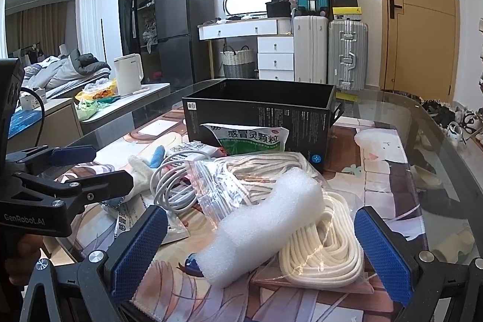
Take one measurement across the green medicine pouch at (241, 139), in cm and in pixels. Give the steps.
True span ≈ 7.5 cm
Opposite edges: (214, 138), (285, 143)
Apparent span = √((285 − 214)² + (143 − 138)²) = 71 px
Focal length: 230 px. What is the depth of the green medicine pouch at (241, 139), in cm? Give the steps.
Distance = focal length × true span ÷ apparent span = 230 × 7.5 ÷ 71 = 24.3 cm
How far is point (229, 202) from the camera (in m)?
0.159
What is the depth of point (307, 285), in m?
0.118
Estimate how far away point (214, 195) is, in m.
0.165
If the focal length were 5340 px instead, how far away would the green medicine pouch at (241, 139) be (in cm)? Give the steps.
Distance = focal length × true span ÷ apparent span = 5340 × 7.5 ÷ 71 = 564.1 cm
